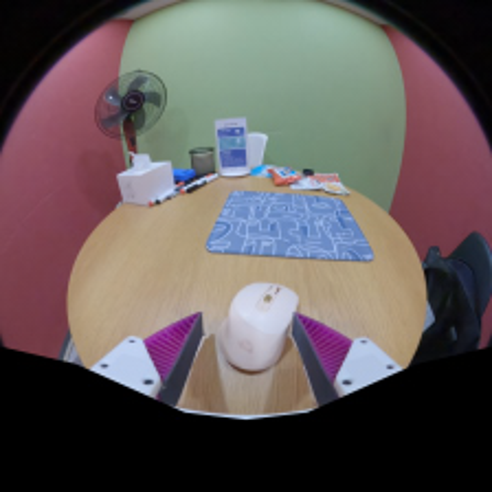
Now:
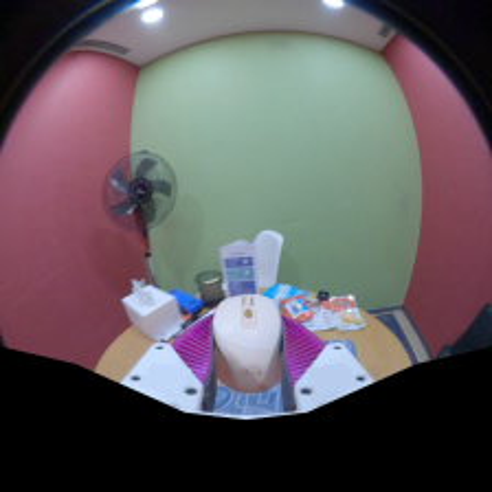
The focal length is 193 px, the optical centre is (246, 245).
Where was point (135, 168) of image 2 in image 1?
[128, 85]
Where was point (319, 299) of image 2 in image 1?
[304, 174]
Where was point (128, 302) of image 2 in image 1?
[124, 174]
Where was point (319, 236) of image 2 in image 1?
[302, 145]
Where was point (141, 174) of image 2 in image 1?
[134, 88]
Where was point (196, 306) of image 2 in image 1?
[188, 174]
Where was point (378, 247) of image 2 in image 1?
[359, 165]
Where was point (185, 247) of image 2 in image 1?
[169, 157]
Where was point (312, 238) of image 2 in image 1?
[295, 146]
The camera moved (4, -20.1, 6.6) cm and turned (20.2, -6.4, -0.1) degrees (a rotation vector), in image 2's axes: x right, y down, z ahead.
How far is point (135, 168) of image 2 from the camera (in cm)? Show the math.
Same point in image 1: (128, 85)
Lens distortion: too large to triangulate
Estimated depth: about 85.3 cm
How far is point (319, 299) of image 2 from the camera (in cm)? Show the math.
Same point in image 1: (304, 174)
Lens distortion: too large to triangulate
Estimated depth: about 58.0 cm
